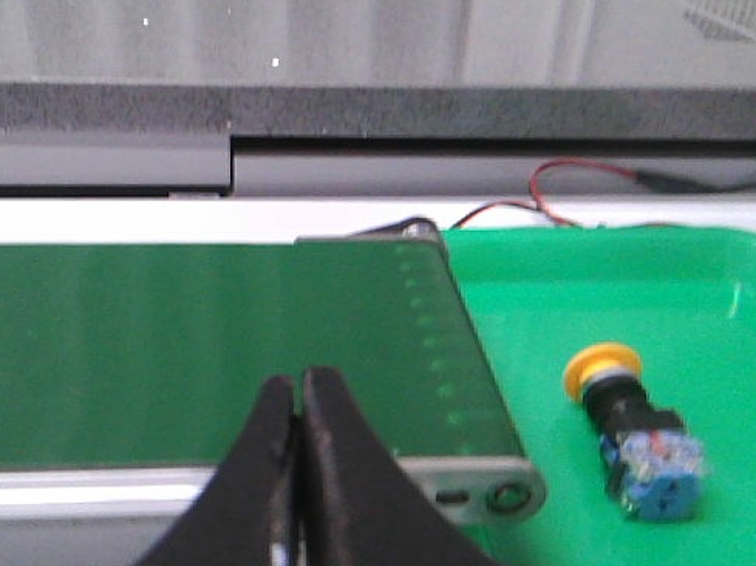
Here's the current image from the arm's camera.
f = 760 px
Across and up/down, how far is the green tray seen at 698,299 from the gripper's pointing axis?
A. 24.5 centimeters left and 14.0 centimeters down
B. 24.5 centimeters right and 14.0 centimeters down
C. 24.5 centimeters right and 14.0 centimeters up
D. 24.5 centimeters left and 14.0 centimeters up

B.

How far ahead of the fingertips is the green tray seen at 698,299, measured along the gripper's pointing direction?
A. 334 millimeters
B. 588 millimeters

A.

